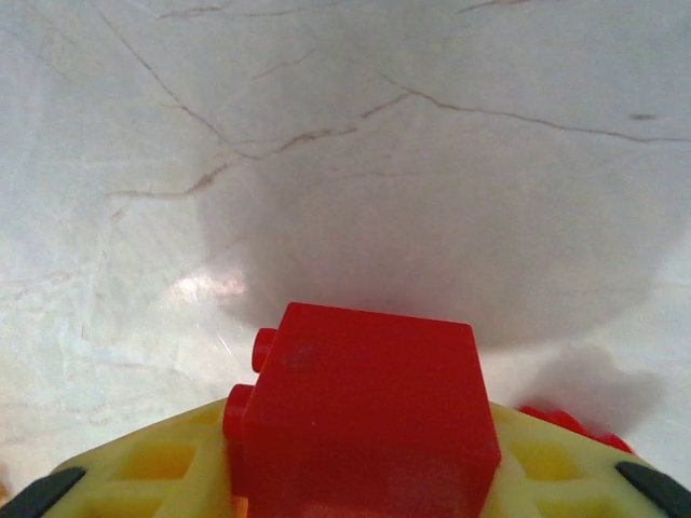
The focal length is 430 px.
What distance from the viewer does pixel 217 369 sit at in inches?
4.50

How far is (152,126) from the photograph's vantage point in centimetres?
8.5

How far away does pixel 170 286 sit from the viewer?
0.103 metres

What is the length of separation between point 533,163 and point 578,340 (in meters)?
0.046

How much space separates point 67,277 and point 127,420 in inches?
1.94

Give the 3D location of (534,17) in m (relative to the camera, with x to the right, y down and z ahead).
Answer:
(0.033, -0.041, 0.071)

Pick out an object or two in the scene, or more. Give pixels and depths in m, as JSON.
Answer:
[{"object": "red brick", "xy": [362, 416], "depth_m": 0.068}]

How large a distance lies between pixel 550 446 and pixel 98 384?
11.6 centimetres

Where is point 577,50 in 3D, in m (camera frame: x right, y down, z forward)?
(0.041, -0.037, 0.073)

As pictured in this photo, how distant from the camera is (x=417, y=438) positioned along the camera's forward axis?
65mm

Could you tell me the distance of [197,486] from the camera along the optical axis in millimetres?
61

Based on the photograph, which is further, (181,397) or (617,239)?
(181,397)

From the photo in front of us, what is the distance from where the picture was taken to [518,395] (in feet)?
0.359

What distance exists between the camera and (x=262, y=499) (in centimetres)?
7.3

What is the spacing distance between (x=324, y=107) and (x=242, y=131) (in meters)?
0.017

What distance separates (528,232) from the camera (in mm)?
89
